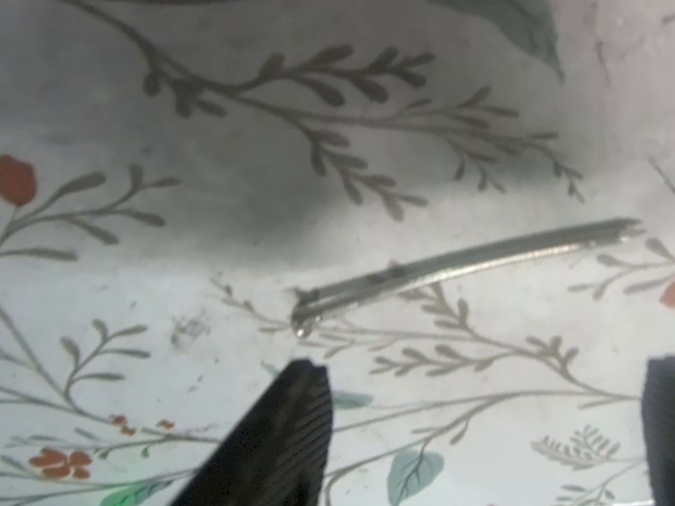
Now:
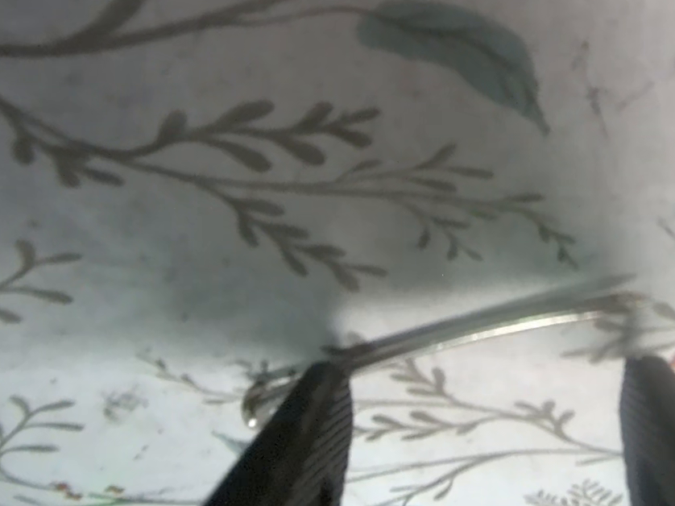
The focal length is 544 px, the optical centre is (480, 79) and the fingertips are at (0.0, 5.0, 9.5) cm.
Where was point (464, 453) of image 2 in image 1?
[480, 392]
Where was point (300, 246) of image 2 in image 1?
[359, 176]
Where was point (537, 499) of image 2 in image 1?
[543, 446]
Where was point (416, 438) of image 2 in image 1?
[438, 374]
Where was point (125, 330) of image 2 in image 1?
[203, 254]
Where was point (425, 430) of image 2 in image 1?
[447, 366]
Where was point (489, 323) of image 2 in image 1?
[508, 254]
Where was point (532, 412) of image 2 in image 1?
[542, 348]
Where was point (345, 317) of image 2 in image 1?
[389, 245]
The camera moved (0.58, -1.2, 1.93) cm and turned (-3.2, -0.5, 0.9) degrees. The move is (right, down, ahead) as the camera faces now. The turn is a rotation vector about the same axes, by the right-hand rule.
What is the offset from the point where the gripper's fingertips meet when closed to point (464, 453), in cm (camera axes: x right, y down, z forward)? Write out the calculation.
In image 1: (480, 392)
Lens distortion: small
With the camera's turn undone = (480, 392) rotated by (3.2, 0.5, -0.9) degrees = (489, 353)
Parallax in y = 353 − 453 = -100 px
Pixels from centre = 353 − 79 = 274 px
Depth = (focal length × move down − pixels from centre × move ahead) / parallax = (544 × (-1.2) − 274 × 1.93) / (-100) = (-652.8 − 528.82) / (-100) = -1181.62 / (-100) = 11.8 cm
Right of the camera ≈ -0.3 cm
Down from the camera ≈ 7.6 cm
Offset = (right, down, depth) − fingertips = (-0.3, 7.6, 11.8) − (0.0, 5.0, 9.5) = (-0.3, 2.6, 2.3) cm
Between the fingers? no
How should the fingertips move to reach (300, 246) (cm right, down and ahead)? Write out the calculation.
In image 1: (359, 176)
Lens distortion: small
With the camera's turn undone = (359, 176) rotated by (3.2, 0.5, -0.9) degrees = (366, 147)
Parallax in y = 147 − 246 = -99 px
Pixels from centre = 147 − 79 = 68 px
Depth = (focal length × move down − pixels from centre × move ahead) / parallax = (544 × (-1.2) − 68 × 1.93) / (-99) = (-652.8 − 131.24) / (-99) = -784.04 / (-99) = 7.9 cm
Right of the camera = (x − centre x) × depth / focal length = (300 − 480) × 7.9 / 544 = -2.6 cm
Down from the camera = (y − centre y) × depth / focal length = (246 − 79) × 7.9 / 544 = 2.4 cm
Offset = (right, down, depth) − fingertips = (-2.6, 2.4, 7.9) − (0.0, 5.0, 9.5) = (-2.6, -2.6, -1.6) cm
Between the fingers? no
